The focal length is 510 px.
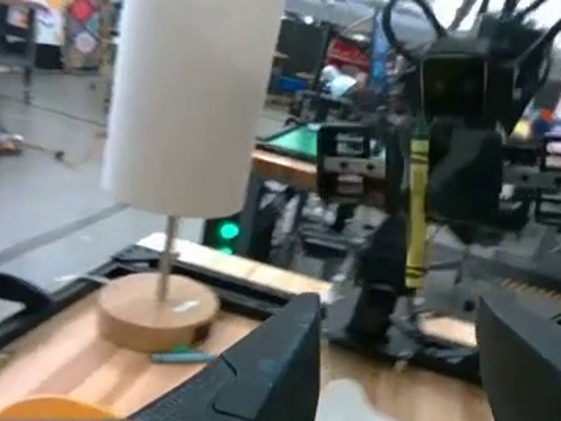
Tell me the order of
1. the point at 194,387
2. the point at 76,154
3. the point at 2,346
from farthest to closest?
the point at 76,154
the point at 2,346
the point at 194,387

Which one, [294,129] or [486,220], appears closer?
[486,220]

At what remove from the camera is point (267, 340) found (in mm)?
81

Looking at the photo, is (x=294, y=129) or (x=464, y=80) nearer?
(x=464, y=80)

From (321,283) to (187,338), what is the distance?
292 millimetres

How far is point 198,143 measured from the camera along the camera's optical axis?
1.758 feet

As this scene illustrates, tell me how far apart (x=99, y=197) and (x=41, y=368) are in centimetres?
316.1

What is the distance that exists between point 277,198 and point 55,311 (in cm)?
180.2

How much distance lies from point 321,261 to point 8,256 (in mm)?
1481

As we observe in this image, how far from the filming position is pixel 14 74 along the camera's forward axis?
597.9cm

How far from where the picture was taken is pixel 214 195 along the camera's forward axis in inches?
22.13

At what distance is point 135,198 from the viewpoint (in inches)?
21.77

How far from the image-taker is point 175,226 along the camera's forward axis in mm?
614

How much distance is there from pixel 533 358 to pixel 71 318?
0.64 m

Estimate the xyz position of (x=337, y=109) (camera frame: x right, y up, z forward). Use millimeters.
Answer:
(292, 512, 2585)

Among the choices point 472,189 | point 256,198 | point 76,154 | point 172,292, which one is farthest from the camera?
point 76,154

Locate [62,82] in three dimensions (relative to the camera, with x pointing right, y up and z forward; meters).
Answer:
(-2.503, 1.483, 6.399)

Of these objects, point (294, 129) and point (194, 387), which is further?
point (294, 129)

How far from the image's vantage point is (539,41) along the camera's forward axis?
341 mm

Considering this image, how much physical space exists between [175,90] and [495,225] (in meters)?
0.34

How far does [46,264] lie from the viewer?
8.397 ft

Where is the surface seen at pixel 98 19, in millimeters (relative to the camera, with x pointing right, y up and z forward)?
(-1977, 2102, 6034)

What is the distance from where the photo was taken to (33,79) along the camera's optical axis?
6170 millimetres
